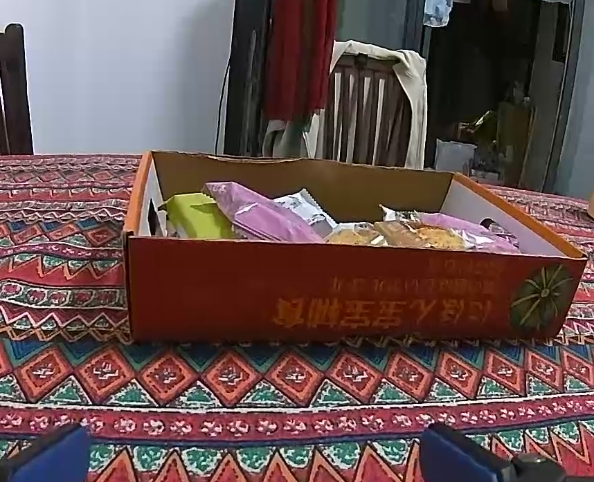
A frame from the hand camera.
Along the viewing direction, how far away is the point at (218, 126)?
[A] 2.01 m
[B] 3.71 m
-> [A] 2.01 m
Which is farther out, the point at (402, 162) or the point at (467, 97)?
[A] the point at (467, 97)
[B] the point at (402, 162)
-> [A] the point at (467, 97)
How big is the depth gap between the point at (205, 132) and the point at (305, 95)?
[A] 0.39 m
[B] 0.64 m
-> [A] 0.39 m
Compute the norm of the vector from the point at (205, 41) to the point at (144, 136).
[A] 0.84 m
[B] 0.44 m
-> [B] 0.44 m
